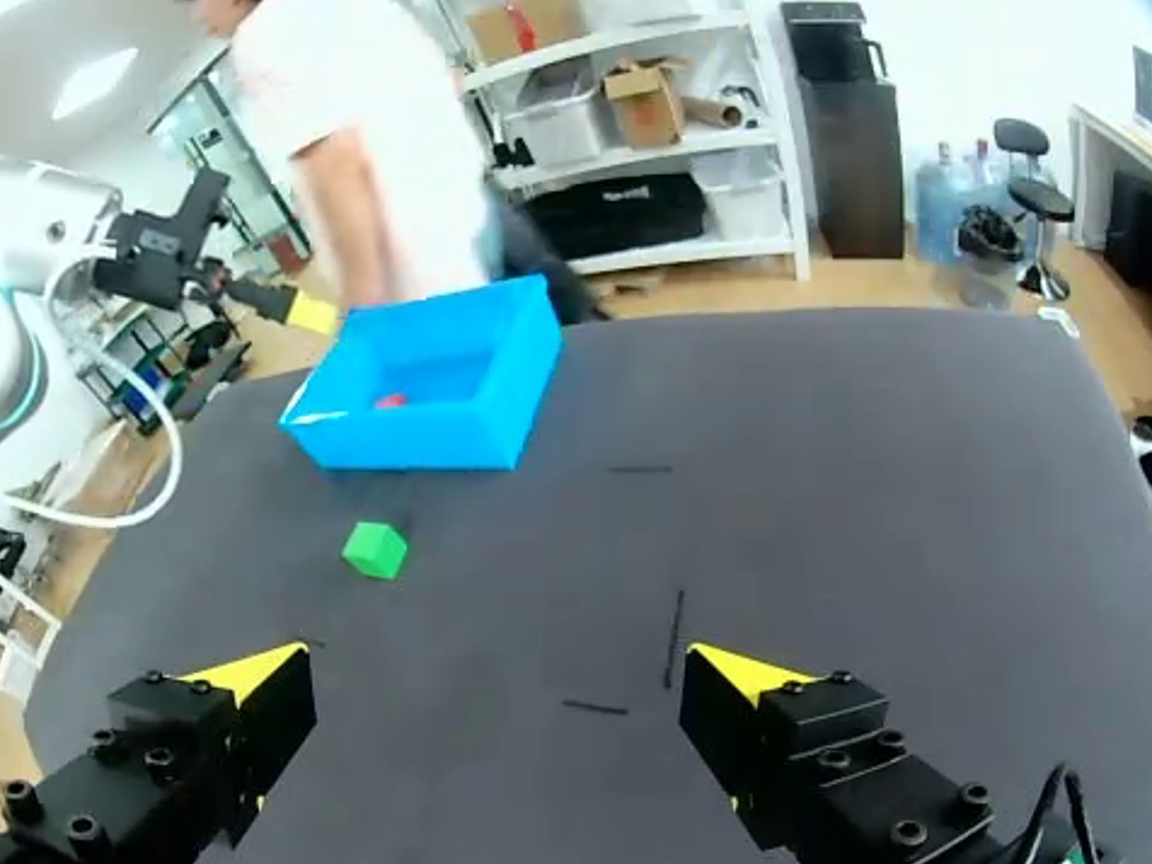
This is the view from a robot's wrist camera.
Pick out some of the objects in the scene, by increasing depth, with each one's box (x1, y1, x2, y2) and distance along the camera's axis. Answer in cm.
green cube: [341, 523, 407, 581]; 35.3 cm
blue box: [278, 276, 561, 470]; 50.1 cm
cardboard box: [605, 61, 685, 150]; 120.7 cm
white metal shelf: [496, 126, 777, 189]; 124.3 cm
clear plastic bin: [506, 58, 615, 165]; 129.4 cm
clear plastic bin: [692, 150, 787, 240]; 137.6 cm
white metal shelf: [571, 232, 796, 276]; 157.8 cm

